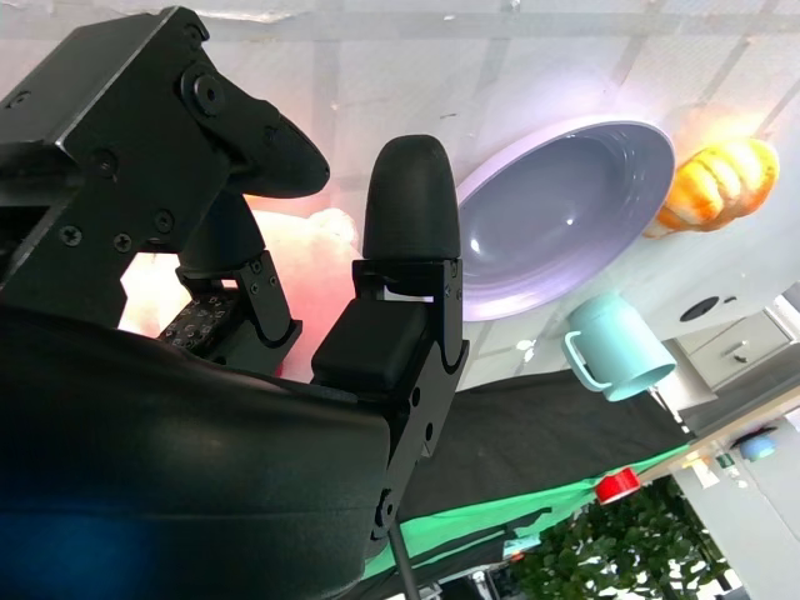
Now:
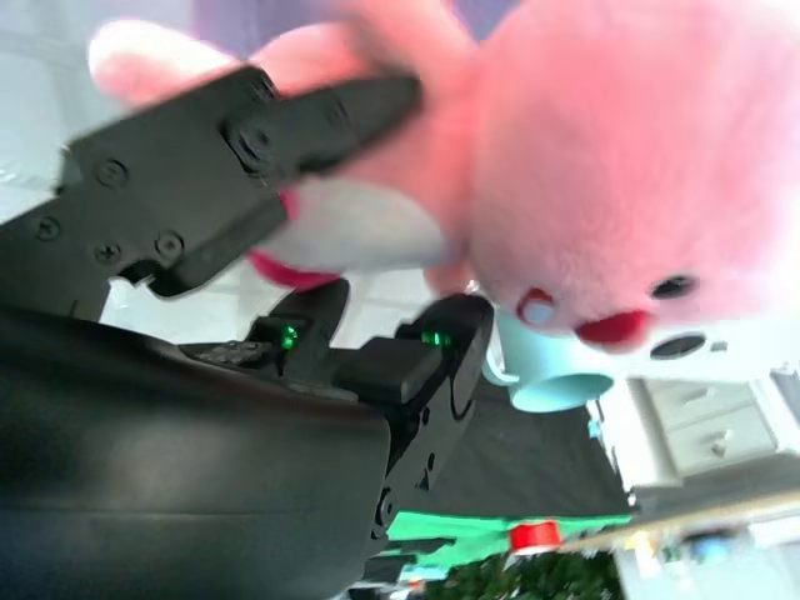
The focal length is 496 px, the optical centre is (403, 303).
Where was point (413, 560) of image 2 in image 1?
[513, 536]
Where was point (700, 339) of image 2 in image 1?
[715, 298]
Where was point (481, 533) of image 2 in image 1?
[572, 495]
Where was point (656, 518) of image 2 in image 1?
[706, 434]
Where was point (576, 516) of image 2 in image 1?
[646, 457]
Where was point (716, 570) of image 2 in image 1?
[768, 462]
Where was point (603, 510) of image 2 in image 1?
[664, 445]
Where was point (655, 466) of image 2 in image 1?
[689, 389]
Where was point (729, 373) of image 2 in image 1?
[741, 311]
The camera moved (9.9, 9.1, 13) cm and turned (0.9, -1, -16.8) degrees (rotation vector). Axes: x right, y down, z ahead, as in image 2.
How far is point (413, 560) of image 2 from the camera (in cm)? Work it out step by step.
In image 1: (513, 536)
Lens distortion: small
Without the rotation = (513, 536) rotated by (-0.9, 1, 16.8) degrees = (449, 570)
Disparity in x = 449 - 413 = 36 px
Pixels from centre = 449 - 403 = 46 px
Depth = (focal length * move right - pixels from centre * move ahead) / disparity = (496 * 9.9 - 46 * 13) / 36 = (4910.4 - 598) / 36 = 4312.4 / 36 = 119.8 cm
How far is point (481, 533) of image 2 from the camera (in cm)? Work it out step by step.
In image 1: (572, 495)
Lens distortion: small
Without the rotation = (572, 495) rotated by (-0.9, 1, 16.8) degrees = (518, 547)
Disparity in x = 518 - 481 = 37 px
Pixels from centre = 518 - 403 = 115 px
Depth = (focal length * move right - pixels from centre * move ahead) / disparity = (496 * 9.9 - 115 * 13) / 37 = (4910.4 - 1495) / 37 = 3415.4 / 37 = 92.3 cm
